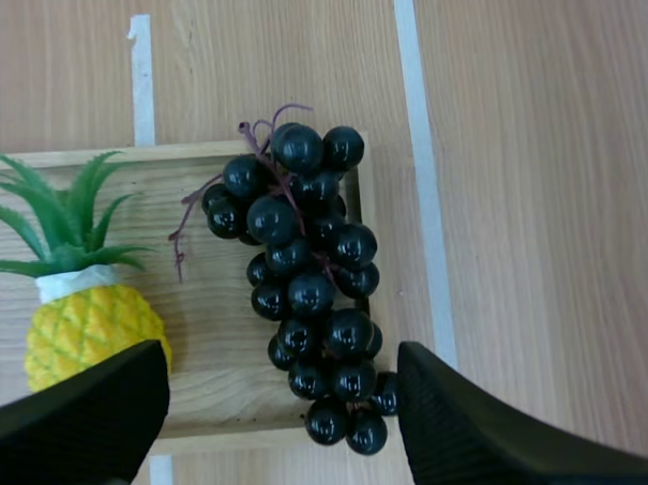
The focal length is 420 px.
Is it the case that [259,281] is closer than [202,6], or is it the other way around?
[259,281]

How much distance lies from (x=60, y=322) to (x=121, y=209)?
80 millimetres

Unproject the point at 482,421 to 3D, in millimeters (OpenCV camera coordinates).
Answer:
(27, 30, 69)

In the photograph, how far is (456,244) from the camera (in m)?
0.243

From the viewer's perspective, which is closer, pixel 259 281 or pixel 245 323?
pixel 259 281

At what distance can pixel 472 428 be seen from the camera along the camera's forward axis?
6.8 cm

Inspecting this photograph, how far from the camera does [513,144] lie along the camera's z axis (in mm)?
249

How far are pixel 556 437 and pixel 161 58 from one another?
0.897ft

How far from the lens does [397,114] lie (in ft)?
0.821

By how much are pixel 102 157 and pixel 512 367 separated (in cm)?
24.4

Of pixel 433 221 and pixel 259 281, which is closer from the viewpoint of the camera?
pixel 259 281

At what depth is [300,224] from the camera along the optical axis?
20.0cm

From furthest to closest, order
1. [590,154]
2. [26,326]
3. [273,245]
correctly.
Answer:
[590,154] > [26,326] > [273,245]

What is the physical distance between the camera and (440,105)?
25.1 cm

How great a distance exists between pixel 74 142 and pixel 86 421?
0.716 feet

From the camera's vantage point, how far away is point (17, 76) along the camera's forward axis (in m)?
0.251

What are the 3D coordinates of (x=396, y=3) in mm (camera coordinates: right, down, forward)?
(45, -149, 257)

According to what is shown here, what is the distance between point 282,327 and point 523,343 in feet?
0.472

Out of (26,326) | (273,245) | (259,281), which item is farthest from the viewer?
(26,326)

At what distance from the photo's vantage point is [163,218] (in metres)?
0.234

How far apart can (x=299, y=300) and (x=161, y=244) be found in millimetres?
99

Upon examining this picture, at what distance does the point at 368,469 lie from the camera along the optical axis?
230mm

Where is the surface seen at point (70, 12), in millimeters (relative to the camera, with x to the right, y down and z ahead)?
(-156, -142, 256)
